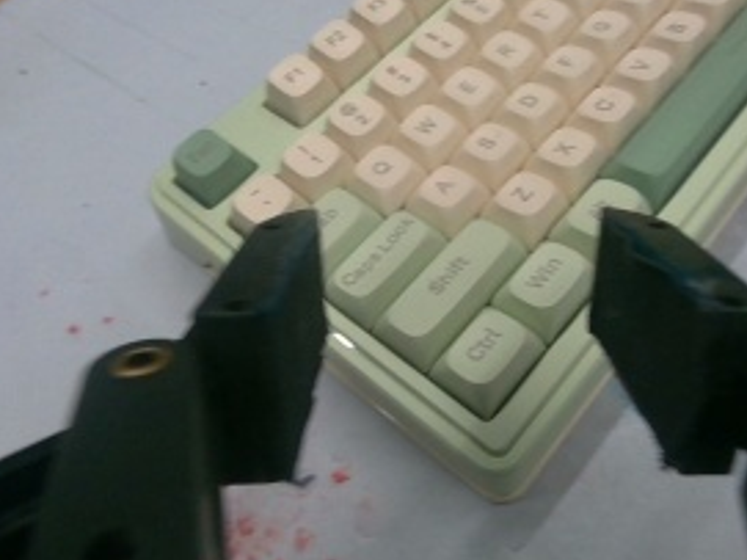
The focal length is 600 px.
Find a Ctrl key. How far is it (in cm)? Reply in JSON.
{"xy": [489, 357], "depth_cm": 13.4}
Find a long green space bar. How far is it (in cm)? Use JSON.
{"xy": [660, 153], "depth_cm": 15.5}
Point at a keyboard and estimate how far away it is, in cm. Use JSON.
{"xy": [519, 95], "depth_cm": 17.3}
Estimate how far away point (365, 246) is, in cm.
15.5
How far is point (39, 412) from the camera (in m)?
0.18
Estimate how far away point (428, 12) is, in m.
0.20
